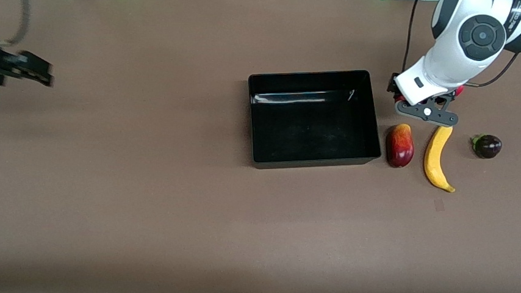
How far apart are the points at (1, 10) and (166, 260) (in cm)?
92.9
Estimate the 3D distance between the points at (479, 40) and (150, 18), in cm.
92.6
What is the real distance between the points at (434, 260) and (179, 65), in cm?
87.0
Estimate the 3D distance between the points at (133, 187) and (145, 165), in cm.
6.5
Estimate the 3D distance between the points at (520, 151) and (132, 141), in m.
1.069
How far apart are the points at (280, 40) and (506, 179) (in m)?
0.731
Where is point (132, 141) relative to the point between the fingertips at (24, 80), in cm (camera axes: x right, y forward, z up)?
8.6, 38.3, -12.2
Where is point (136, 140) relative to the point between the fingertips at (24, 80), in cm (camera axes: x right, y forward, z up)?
9.7, 38.4, -11.8
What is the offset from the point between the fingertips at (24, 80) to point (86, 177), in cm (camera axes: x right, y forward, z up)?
-2.8, 35.0, -21.8
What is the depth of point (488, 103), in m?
1.138
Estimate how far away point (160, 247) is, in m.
1.011
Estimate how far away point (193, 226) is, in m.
1.028
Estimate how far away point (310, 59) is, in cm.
118.6
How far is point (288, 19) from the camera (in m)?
1.225
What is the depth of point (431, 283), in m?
0.983
